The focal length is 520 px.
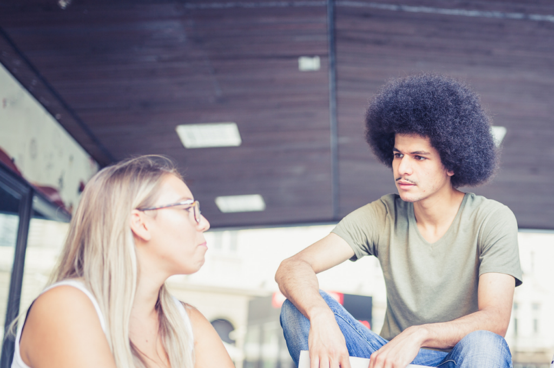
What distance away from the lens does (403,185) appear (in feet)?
6.09

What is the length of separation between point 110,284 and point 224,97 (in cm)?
350

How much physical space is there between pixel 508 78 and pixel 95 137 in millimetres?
3961

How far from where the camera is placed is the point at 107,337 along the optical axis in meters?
1.24

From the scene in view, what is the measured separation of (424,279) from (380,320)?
253 inches

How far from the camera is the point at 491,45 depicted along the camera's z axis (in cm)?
382

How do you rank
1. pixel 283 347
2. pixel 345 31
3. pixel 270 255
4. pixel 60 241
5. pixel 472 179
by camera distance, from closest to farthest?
pixel 472 179, pixel 345 31, pixel 60 241, pixel 270 255, pixel 283 347

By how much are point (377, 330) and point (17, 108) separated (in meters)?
5.34

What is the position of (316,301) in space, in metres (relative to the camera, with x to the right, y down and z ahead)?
(0.12, 0.35, 1.53)

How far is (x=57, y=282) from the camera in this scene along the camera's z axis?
4.19ft

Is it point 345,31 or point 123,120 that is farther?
point 123,120

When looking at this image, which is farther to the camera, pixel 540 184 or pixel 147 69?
pixel 540 184

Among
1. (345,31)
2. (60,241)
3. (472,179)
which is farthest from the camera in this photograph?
(60,241)

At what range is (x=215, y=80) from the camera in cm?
436

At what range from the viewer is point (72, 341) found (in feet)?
3.71

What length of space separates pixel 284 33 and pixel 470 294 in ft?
8.51

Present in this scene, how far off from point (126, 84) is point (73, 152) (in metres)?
1.46

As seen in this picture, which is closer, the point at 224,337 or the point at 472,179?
the point at 472,179

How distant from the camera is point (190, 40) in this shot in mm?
3807

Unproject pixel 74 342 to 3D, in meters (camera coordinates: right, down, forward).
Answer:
(-0.44, 0.35, 1.13)

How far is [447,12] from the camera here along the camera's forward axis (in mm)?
3494

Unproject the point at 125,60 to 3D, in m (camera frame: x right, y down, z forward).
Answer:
(-1.17, -0.95, 4.02)

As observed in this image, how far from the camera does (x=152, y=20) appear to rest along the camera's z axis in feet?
11.7
